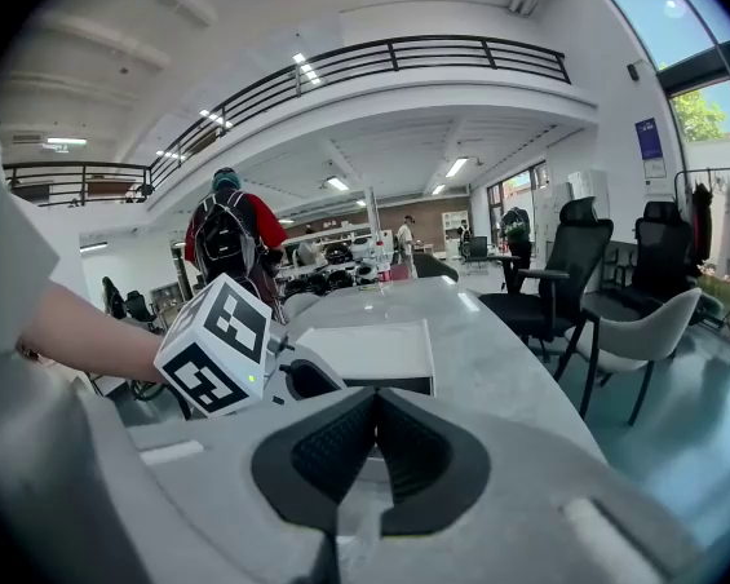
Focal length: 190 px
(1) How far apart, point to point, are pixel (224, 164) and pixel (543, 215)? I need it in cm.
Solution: Close to 509.9 centimeters.
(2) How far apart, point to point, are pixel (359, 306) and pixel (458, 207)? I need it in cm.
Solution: Close to 492.1 centimeters.
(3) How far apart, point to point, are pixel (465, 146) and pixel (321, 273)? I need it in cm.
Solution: Close to 353.8 centimeters.
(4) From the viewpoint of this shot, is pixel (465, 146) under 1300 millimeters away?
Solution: nope
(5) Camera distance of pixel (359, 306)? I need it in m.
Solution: It's about 0.748 meters away.
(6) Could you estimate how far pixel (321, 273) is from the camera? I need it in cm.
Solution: 266.1 centimeters or so.
